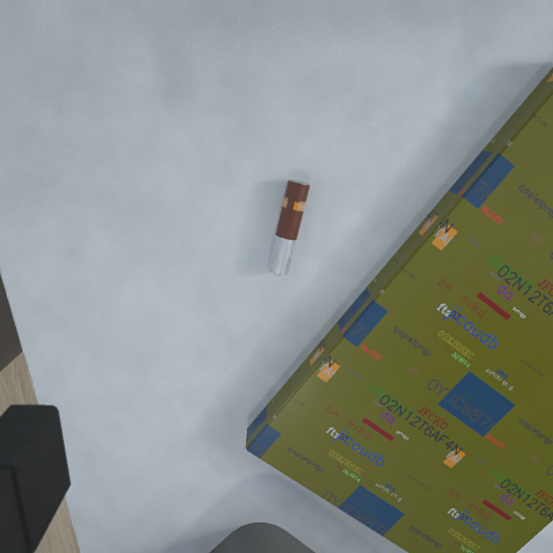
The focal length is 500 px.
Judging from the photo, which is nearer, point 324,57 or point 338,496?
point 324,57

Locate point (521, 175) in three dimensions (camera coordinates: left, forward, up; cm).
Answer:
(-10.5, 21.4, 4.3)

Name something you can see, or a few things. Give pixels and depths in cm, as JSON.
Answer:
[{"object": "battery", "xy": [288, 227], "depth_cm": 22.9}, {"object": "book", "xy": [441, 367], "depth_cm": 24.1}]

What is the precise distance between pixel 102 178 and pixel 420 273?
0.153 meters

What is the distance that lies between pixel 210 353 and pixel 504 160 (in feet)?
0.541

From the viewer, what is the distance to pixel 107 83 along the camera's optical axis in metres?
0.221

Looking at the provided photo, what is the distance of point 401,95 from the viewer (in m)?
0.222

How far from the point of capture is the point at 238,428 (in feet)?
0.894

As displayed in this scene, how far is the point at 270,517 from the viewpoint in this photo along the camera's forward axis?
0.952 ft

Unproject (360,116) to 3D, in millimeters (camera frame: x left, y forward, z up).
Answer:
(-38, 225, 72)

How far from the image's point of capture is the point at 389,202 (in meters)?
0.236

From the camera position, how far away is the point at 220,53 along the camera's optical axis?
8.56 inches

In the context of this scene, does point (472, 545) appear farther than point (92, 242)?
Yes

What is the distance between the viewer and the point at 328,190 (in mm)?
235

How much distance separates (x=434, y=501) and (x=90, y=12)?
28.7cm

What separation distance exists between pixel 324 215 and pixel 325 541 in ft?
0.637

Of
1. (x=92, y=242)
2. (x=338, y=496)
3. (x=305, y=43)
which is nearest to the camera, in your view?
(x=305, y=43)

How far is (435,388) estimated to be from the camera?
244 mm
